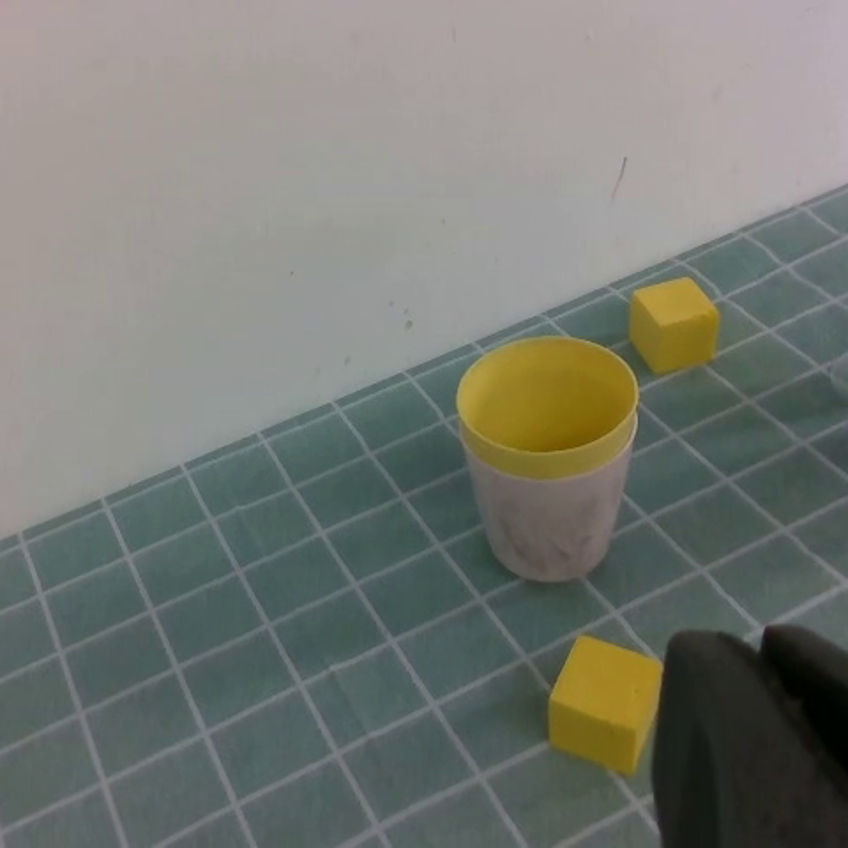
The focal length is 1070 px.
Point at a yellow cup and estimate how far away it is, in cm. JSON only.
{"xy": [546, 405], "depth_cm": 52.2}
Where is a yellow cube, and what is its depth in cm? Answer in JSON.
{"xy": [605, 696], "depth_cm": 43.4}
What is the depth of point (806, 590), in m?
0.502
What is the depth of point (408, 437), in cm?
62.2
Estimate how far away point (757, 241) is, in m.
0.711
